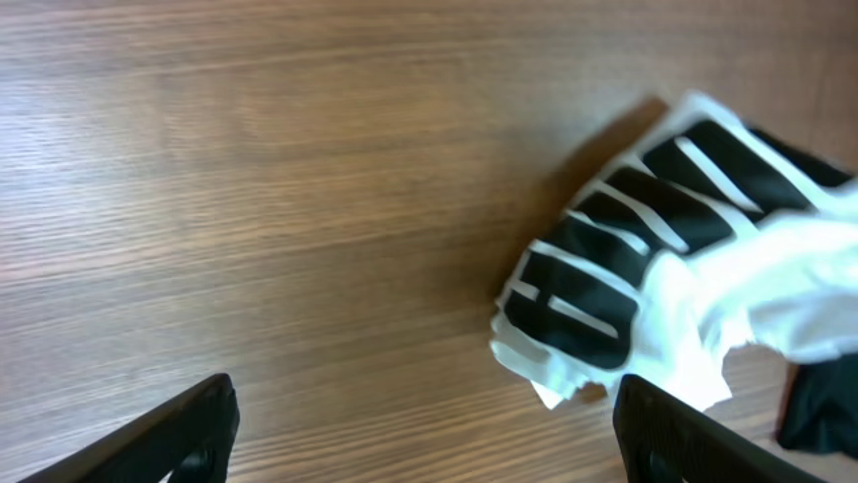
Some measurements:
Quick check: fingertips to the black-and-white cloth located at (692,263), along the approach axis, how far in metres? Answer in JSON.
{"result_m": 0.162}
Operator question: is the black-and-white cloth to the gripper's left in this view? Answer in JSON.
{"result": false}
